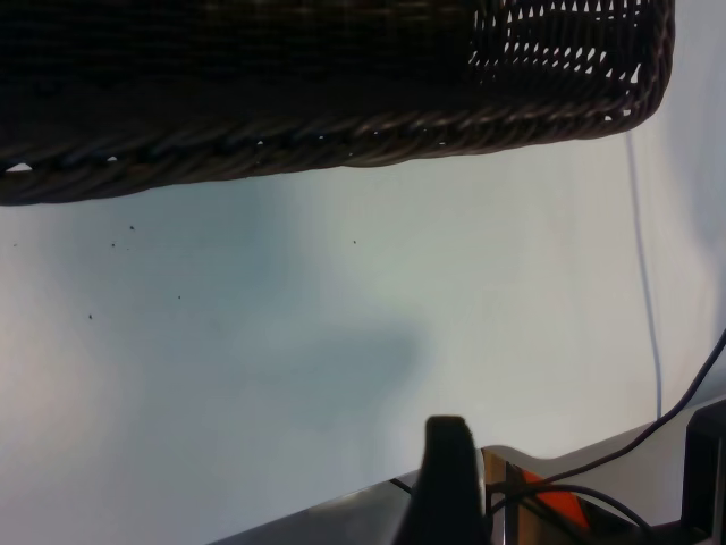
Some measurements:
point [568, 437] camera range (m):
0.44
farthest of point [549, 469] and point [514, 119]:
point [549, 469]
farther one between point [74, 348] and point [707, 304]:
point [707, 304]
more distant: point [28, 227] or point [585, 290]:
point [585, 290]
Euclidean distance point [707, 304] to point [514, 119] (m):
0.36
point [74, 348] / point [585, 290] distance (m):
0.32
